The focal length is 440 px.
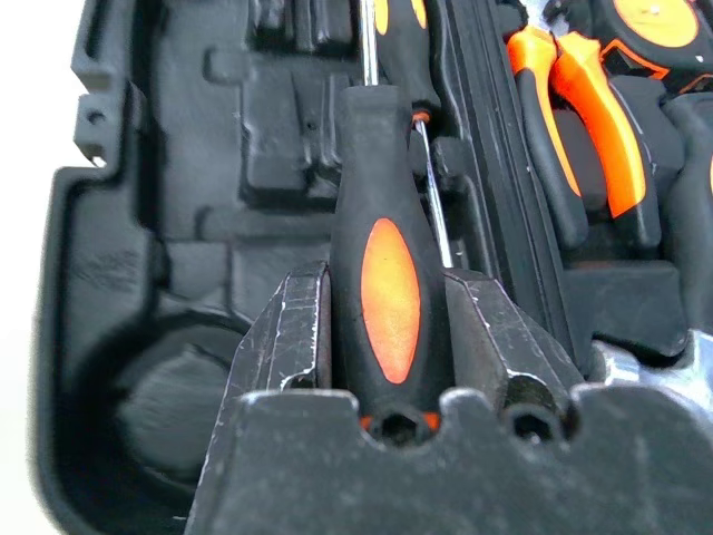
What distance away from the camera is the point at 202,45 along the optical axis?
0.464 ft

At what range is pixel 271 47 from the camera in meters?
0.143

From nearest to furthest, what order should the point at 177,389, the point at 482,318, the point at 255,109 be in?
the point at 482,318 < the point at 177,389 < the point at 255,109

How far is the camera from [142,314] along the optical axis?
0.342 feet

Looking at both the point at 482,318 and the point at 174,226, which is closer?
the point at 482,318

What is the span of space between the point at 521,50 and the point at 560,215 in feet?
0.211

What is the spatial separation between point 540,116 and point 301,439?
13.0 centimetres

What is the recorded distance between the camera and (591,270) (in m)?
0.127

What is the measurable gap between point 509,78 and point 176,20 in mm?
110

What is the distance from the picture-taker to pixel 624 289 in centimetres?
12.9

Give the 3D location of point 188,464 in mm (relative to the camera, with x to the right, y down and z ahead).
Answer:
(-36, 44, 97)

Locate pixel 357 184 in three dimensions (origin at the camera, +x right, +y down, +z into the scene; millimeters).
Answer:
(1, -17, 97)

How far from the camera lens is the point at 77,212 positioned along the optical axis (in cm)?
10.7

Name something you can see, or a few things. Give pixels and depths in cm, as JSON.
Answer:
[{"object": "black-and-orange screwdriver", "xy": [383, 280], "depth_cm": 8.4}]

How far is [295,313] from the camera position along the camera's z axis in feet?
0.242

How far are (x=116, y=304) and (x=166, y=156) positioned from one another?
0.150 ft

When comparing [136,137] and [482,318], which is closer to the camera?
[482,318]

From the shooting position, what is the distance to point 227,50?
0.466 ft
